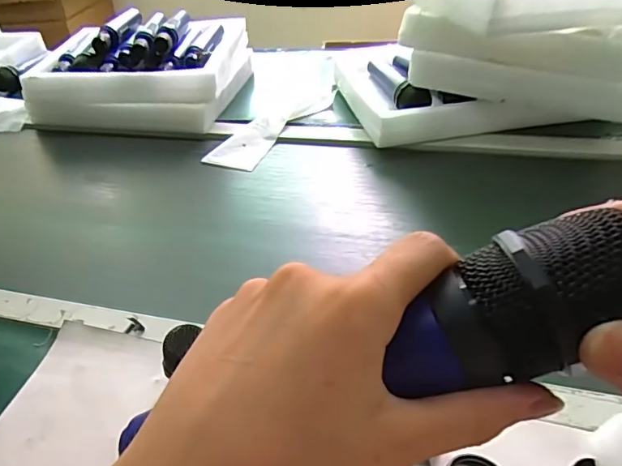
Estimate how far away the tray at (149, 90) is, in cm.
94.1
